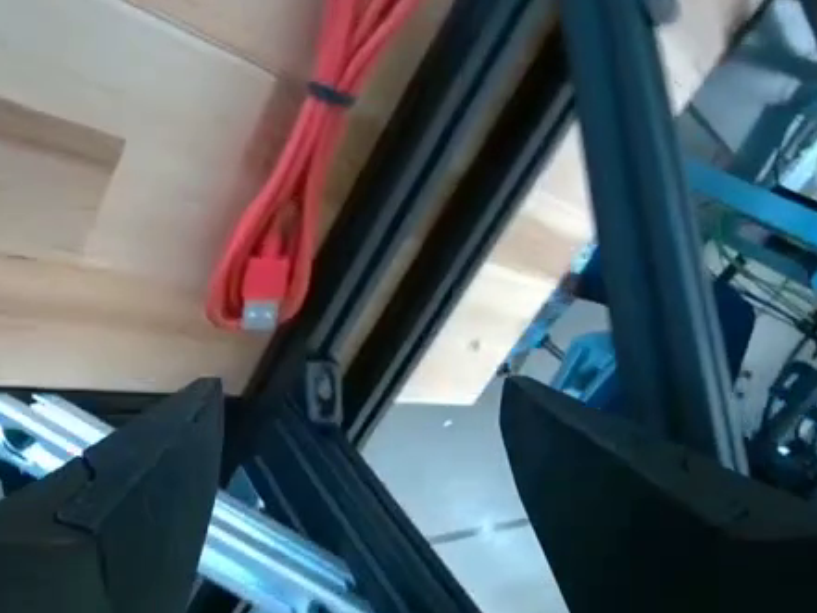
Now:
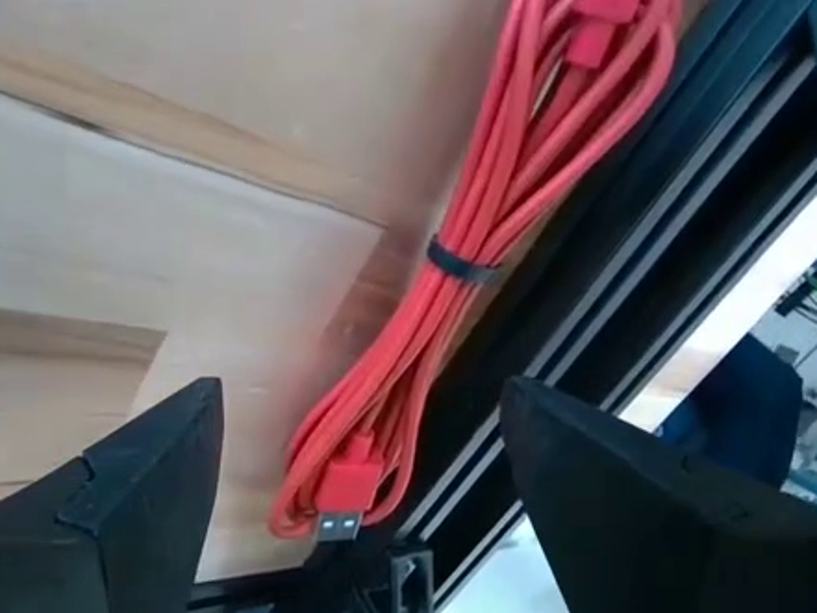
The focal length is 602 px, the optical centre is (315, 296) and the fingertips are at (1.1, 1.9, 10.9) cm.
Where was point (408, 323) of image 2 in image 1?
[295, 140]
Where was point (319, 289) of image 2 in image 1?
[234, 122]
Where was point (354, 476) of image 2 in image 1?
[268, 271]
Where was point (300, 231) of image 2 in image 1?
[216, 69]
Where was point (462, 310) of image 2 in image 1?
[333, 133]
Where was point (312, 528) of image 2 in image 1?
[240, 321]
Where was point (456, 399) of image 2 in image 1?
[346, 229]
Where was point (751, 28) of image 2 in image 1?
out of view
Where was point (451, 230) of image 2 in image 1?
[318, 66]
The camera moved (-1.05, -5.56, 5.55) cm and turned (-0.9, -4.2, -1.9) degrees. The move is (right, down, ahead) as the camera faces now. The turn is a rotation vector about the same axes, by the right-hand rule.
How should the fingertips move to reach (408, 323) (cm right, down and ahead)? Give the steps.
In image 1: (295, 140)
Lens distortion: small
Without the rotation = (295, 140) rotated by (0.9, 4.2, 1.9) degrees = (345, 130)
Parallax in y = 130 - 323 = -193 px
Pixels from centre = 130 - 296 = -166 px
Depth = (focal length * move down - pixels from centre * move ahead) / parallax = (602 * (-5.56) - (-166) * 5.55) / (-193) = (-3347.12 - (-921.3)) / (-193) = -2425.82 / (-193) = 12.6 cm
Right of the camera = (x - centre x) * depth / focal length = (408 - 315) * 12.6 / 602 = 1.9 cm
Down from the camera = (y - centre y) * depth / focal length = (323 - 296) * 12.6 / 602 = 0.6 cm
Offset = (right, down, depth) - fingertips = (1.9, 0.6, 12.6) - (1.1, 1.9, 10.9) = (0.8, -1.3, 1.7) cm
If I closed now, would that point be between the fingertips? no
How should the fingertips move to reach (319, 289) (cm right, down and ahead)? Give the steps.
In image 1: (234, 122)
Lens distortion: small
Without the rotation = (234, 122) rotated by (0.9, 4.2, 1.9) degrees = (284, 111)
Parallax in y = 111 - 289 = -178 px
Pixels from centre = 111 - 296 = -185 px
Depth = (focal length * move down - pixels from centre * move ahead) / parallax = (602 * (-5.56) - (-185) * 5.55) / (-178) = (-3347.12 - (-1026.75)) / (-178) = -2320.37 / (-178) = 13.0 cm
Right of the camera = (x - centre x) * depth / focal length = (319 - 315) * 13.0 / 602 = 0.1 cm
Down from the camera = (y - centre y) * depth / focal length = (289 - 296) * 13.0 / 602 = -0.2 cm
Offset = (right, down, depth) - fingertips = (0.1, -0.2, 13.0) - (1.1, 1.9, 10.9) = (-1.0, -2.1, 2.1) cm
If I closed now, would that point be between the fingertips? no
